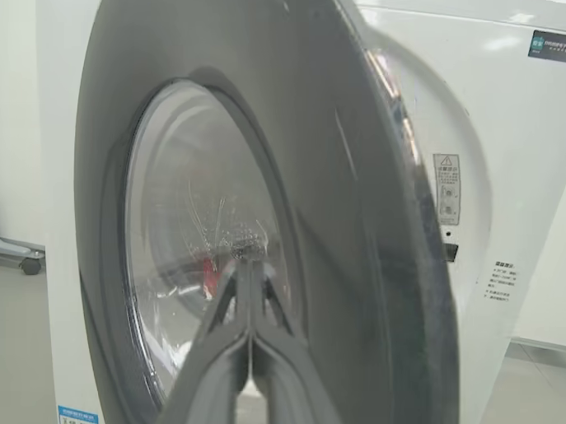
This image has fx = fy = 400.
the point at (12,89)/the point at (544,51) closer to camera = The point at (544,51).
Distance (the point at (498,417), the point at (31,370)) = 109.7 cm.
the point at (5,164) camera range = 116.8 cm.
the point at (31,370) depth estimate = 84.6 cm.
